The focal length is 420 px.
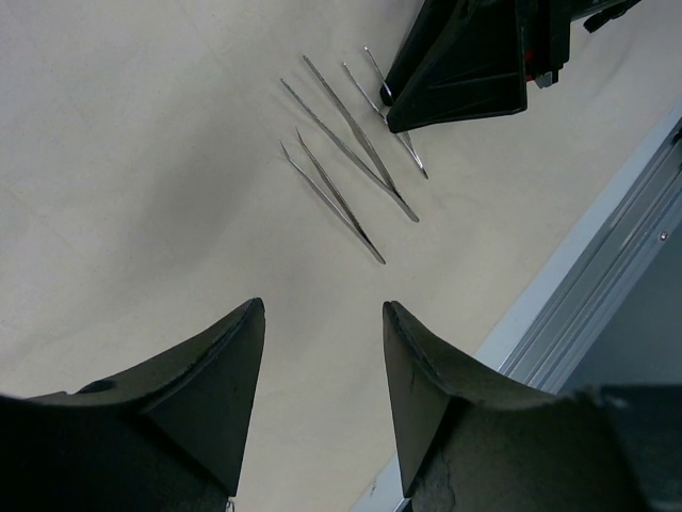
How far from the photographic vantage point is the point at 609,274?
420 mm

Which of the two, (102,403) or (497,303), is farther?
(497,303)

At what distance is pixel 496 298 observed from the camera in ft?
1.194

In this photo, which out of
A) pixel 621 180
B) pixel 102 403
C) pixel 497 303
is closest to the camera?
pixel 102 403

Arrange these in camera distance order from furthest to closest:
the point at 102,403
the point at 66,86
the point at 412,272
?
the point at 412,272
the point at 66,86
the point at 102,403

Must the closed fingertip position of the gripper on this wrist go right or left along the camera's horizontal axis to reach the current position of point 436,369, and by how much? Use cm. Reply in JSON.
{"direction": "right", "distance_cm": 2.5}

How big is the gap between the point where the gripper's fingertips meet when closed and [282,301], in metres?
0.151

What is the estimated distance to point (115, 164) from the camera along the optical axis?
241 millimetres

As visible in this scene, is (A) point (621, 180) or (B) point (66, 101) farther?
(A) point (621, 180)

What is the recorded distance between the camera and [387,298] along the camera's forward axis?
12.83 inches

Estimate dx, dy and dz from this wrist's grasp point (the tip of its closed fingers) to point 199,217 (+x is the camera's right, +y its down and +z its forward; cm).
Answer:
(-8.2, -4.5, 11.4)

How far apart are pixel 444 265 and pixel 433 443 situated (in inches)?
10.86

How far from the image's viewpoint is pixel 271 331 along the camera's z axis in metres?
0.297

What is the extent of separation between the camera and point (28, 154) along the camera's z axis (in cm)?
22.5

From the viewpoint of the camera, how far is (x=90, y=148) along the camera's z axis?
23.5 centimetres

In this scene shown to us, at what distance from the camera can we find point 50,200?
0.765 feet

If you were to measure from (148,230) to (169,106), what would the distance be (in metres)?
0.075

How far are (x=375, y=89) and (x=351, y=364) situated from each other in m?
0.202

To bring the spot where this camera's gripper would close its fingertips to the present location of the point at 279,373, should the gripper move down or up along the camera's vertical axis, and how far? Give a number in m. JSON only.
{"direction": "down", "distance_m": 0.066}

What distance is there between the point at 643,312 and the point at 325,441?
1.226ft

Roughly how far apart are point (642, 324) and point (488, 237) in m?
0.254

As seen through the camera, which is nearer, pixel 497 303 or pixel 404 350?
pixel 404 350

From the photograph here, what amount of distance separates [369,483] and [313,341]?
14.8 centimetres

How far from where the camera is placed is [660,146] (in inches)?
15.91

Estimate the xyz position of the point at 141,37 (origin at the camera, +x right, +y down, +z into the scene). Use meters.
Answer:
(-0.110, -0.125, 0.232)

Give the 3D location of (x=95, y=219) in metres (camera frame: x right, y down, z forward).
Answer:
(-0.142, -0.024, 0.243)

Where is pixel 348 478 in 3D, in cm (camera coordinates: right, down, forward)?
(0.9, 18.3, 35.0)
